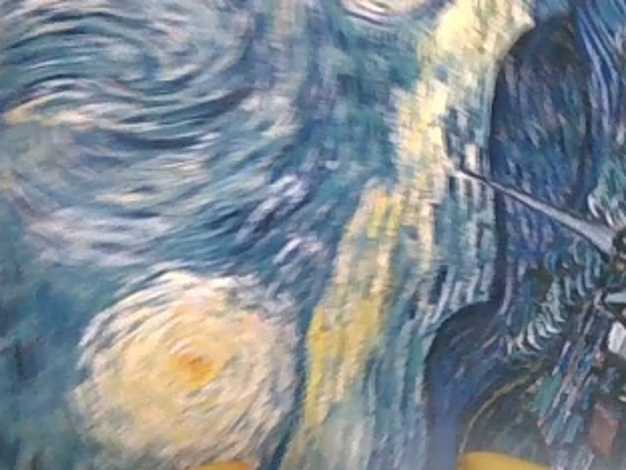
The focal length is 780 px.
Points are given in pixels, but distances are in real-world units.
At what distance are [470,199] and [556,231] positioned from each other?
0.01 m

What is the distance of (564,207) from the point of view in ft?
0.42

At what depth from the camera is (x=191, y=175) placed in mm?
126

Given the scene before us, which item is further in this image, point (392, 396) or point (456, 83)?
point (456, 83)

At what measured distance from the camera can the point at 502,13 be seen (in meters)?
0.14

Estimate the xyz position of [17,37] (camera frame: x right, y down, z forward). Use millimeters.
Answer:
(-50, -34, 133)

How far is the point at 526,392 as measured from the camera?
11.8cm

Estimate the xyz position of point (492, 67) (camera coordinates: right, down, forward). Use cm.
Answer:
(3.2, -3.0, 13.9)

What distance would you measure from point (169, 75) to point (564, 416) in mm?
84

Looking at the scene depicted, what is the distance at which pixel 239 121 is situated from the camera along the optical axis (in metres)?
0.13

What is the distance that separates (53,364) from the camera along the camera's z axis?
114mm

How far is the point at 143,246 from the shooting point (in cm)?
12.1

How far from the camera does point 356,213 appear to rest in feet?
0.41

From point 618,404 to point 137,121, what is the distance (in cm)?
8.8

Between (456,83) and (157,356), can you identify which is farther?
(456,83)

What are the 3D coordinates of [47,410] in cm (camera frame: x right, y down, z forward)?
(-3.7, 2.5, 11.2)

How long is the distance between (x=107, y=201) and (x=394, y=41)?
57 millimetres

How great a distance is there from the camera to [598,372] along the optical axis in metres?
0.12

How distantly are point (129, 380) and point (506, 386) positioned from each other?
0.06 meters

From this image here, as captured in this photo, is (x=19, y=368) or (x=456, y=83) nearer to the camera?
(x=19, y=368)

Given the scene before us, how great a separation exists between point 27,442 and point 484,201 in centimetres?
7.8
